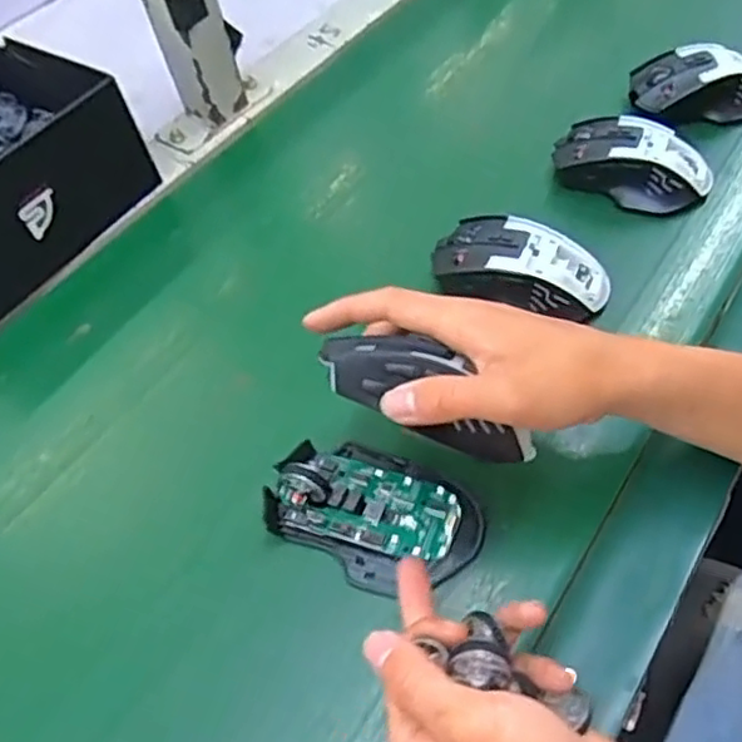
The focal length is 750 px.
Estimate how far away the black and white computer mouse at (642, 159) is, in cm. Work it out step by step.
Edge pixels: (560, 138), (708, 196)
True size ≈ 11.8 cm
Size in pixels = √((708 - 560)² + (196 - 138)²) = 159 px
Depth = focal length × true size / size in pixels = 750 × 11.8 / 159 = 55.7 cm
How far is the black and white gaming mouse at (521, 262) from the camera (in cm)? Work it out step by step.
Edge pixels: (434, 248), (611, 286)
True size ≈ 12.1 cm
Size in pixels = √((611 - 434)² + (286 - 248)²) = 181 px
Depth = focal length × true size / size in pixels = 750 × 12.1 / 181 = 50.1 cm
